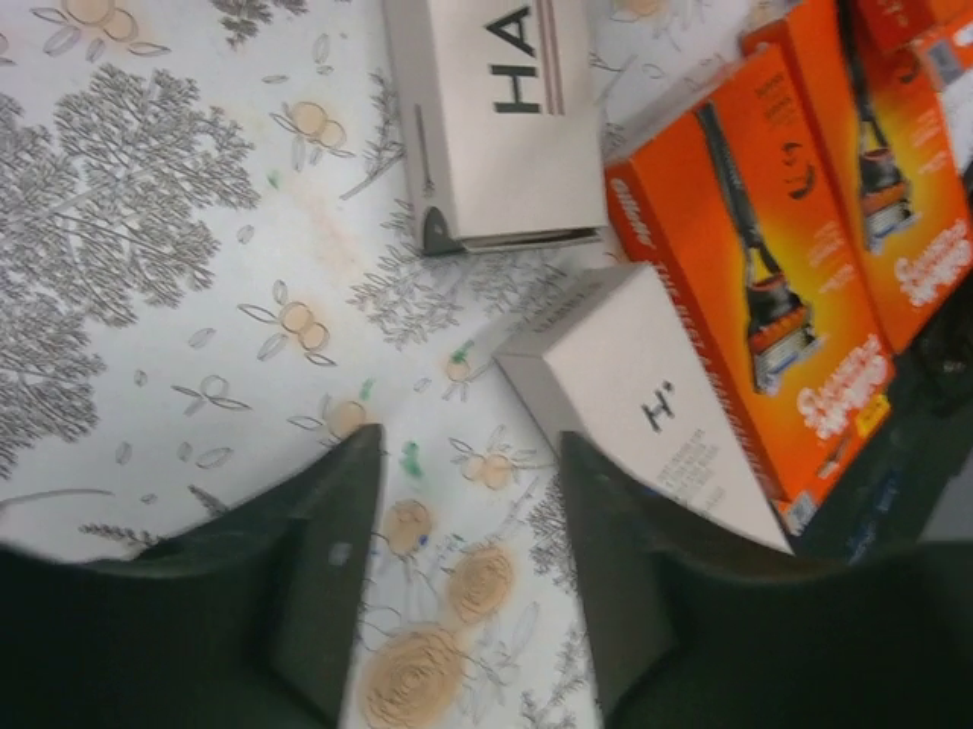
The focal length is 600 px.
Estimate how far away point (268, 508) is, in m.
0.09
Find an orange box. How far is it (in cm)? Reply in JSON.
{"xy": [724, 201], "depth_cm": 23.7}
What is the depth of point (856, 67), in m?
0.27
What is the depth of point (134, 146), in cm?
16.0
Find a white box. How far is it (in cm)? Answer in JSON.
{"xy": [497, 110], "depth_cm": 17.4}
